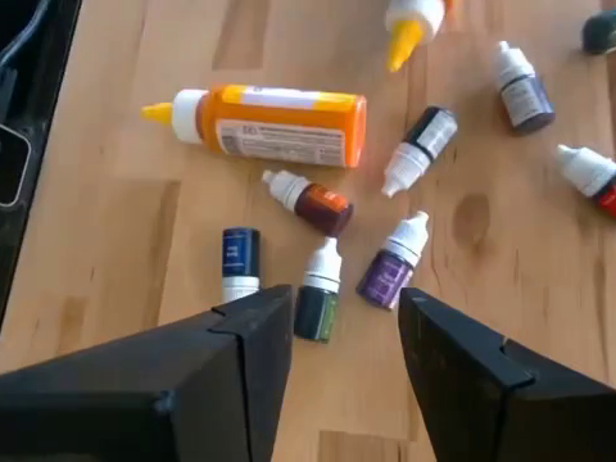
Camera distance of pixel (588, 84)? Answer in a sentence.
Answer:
The distance from the camera to pixel (588, 84) is 208 mm.
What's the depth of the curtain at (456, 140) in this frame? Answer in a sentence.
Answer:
There isn't a curtain in this view.
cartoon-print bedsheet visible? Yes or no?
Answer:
no
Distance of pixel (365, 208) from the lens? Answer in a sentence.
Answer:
Pixel (365, 208) sits 212 mm from the camera.
